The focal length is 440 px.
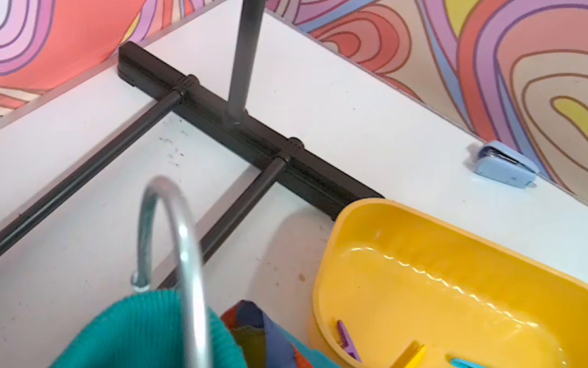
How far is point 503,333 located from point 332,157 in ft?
0.772

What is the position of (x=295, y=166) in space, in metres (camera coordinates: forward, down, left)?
(0.525, -0.018, 0.003)

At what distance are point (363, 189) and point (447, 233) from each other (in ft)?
0.277

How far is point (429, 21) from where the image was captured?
26.71 inches

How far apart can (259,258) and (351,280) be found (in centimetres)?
9.2

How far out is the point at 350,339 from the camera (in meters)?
0.438

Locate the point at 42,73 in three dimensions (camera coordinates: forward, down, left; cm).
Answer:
(54.1, -14.6, 34.3)

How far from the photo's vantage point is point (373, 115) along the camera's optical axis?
25.25 inches

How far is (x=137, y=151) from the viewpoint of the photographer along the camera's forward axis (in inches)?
20.27

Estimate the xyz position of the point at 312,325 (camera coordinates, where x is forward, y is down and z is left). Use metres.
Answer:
(0.439, 0.125, -0.013)

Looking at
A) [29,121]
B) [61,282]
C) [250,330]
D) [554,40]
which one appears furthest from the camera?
[554,40]

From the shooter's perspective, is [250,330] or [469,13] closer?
[250,330]

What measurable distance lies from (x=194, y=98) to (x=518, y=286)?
37.8 cm

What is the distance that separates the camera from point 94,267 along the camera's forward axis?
416 mm

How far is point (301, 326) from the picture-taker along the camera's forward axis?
0.444m

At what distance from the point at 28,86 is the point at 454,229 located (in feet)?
1.737

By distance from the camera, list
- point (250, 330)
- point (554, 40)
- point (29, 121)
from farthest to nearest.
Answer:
point (554, 40), point (29, 121), point (250, 330)

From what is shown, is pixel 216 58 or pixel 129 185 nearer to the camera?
pixel 129 185

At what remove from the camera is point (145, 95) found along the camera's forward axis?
0.576 m

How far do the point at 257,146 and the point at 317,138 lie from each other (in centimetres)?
9.3

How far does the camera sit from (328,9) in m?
0.759

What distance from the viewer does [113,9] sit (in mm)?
589

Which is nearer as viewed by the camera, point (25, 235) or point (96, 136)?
point (25, 235)
